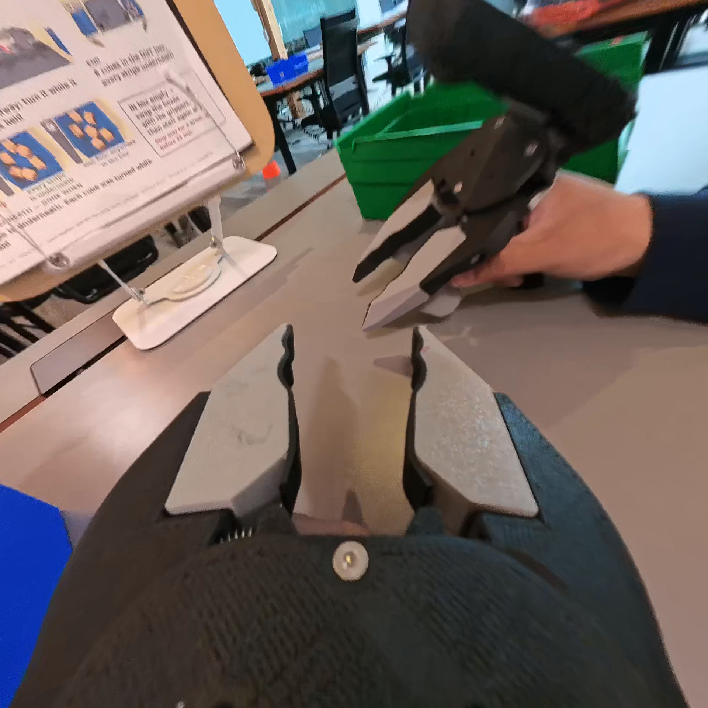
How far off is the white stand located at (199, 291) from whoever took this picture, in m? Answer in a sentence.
The distance from the camera to the white stand located at (199, 291) comes out to 0.410 m.
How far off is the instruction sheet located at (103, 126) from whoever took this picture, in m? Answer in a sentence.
The distance from the camera to the instruction sheet located at (103, 126) comes out to 0.264 m.
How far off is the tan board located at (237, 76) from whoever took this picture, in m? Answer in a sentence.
The distance from the camera to the tan board located at (237, 76) comes out to 0.318 m.
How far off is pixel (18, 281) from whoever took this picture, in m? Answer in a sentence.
The distance from the camera to pixel (18, 281) comes out to 0.248 m.
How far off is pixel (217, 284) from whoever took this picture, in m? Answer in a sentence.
The distance from the camera to pixel (217, 284) comes out to 0.420 m.
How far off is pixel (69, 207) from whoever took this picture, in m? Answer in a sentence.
The distance from the camera to pixel (69, 207) comes out to 0.255 m.
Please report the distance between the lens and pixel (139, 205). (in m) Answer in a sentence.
Pixel (139, 205) has a depth from the camera of 0.282 m.
